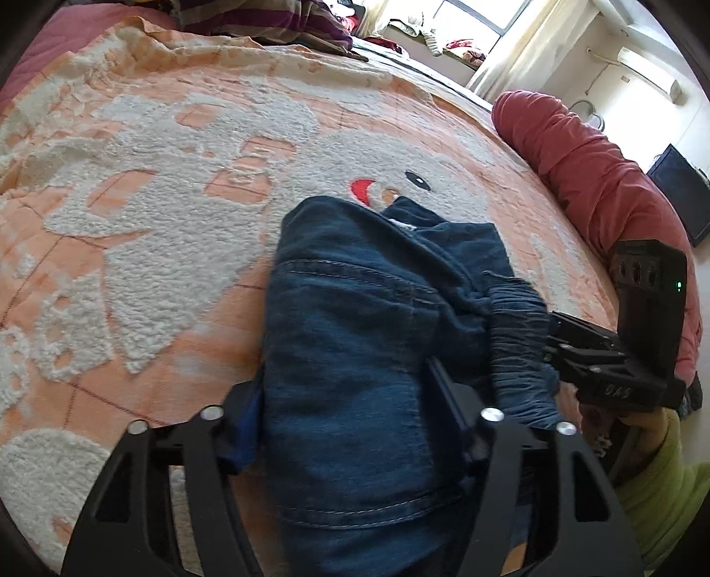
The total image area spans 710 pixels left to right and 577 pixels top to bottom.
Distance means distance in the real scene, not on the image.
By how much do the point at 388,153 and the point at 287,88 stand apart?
0.611ft

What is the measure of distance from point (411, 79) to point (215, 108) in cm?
74.6

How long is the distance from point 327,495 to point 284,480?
1.5cm

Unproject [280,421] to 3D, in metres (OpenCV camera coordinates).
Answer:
(-0.024, 0.042, 0.080)

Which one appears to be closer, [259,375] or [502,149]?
[259,375]

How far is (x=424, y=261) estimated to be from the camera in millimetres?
129

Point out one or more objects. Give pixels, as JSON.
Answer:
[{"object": "red bolster", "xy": [590, 177]}]

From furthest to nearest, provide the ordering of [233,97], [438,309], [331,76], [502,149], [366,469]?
[502,149], [331,76], [233,97], [438,309], [366,469]

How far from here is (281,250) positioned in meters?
0.118

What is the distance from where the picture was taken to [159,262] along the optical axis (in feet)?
0.387

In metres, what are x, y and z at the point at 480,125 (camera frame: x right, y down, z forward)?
(0.336, -0.440, 0.562)

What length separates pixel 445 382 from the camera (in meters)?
0.094

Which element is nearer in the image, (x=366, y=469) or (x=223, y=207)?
(x=366, y=469)

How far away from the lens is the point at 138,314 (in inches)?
3.90

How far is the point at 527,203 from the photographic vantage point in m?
0.406

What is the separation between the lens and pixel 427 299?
116 millimetres

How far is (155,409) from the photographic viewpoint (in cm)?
8.3

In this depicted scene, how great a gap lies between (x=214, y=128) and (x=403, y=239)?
0.211 metres
